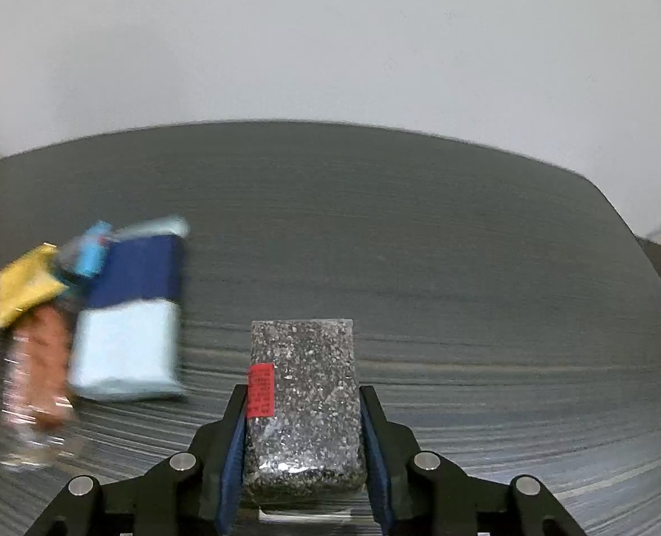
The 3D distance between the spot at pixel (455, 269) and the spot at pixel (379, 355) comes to 8.8 cm.
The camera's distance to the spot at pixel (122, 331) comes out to 14.8 cm.
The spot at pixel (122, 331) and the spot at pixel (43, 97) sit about 43.3 cm from each other.
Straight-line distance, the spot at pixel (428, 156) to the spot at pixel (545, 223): 13.4 cm.
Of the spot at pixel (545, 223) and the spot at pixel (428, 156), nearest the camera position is the spot at pixel (545, 223).
